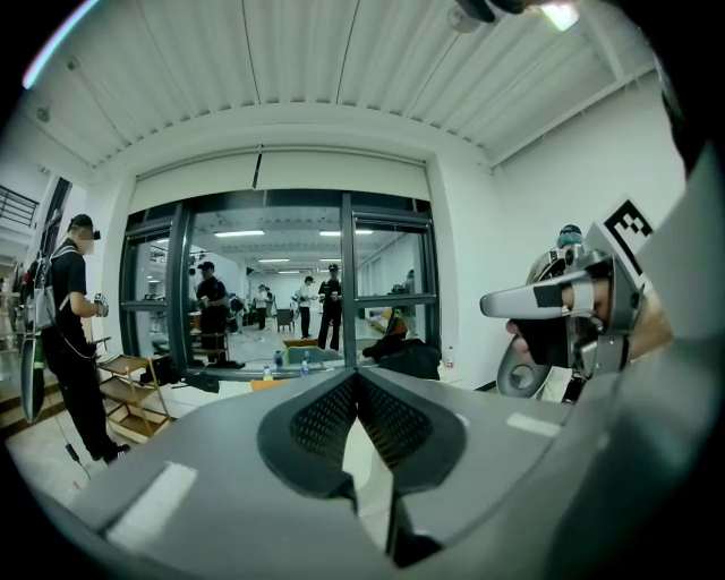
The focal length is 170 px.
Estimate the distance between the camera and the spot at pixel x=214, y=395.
0.96 meters.
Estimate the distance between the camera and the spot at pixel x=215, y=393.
0.98 meters.
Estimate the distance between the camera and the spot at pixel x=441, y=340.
1.59 meters.
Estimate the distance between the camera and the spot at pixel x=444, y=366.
1.47 meters.
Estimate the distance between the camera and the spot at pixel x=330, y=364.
1.70 meters.
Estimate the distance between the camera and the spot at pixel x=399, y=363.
1.31 meters.
